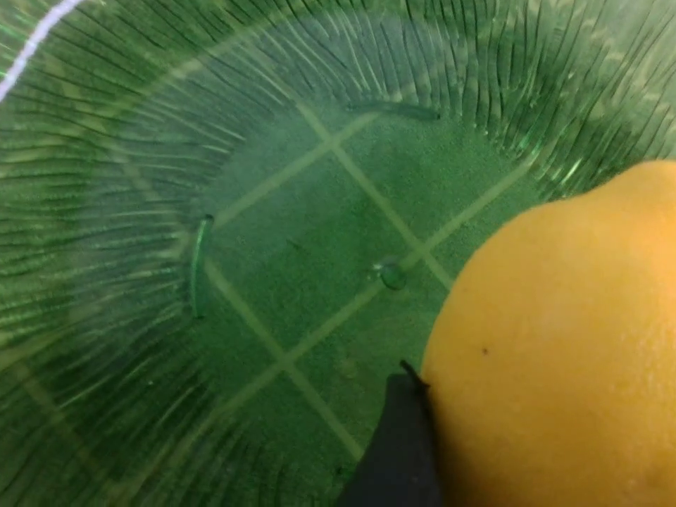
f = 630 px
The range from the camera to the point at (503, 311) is 10 centimeters.
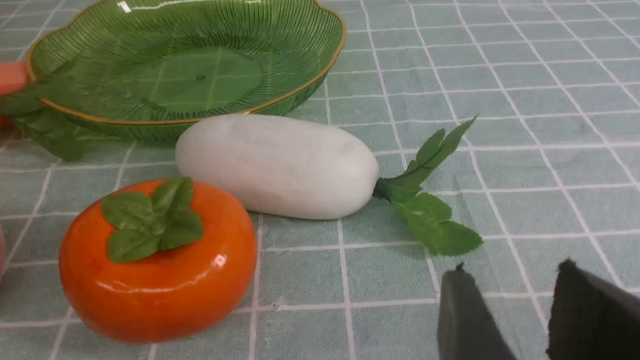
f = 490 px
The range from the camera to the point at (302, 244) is 28 centimeters.
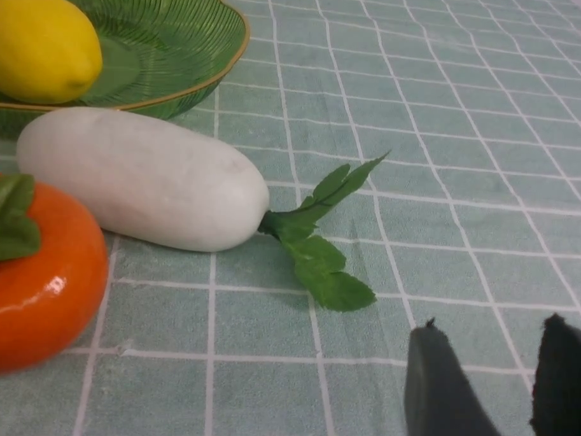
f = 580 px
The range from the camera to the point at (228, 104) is 40 centimeters.
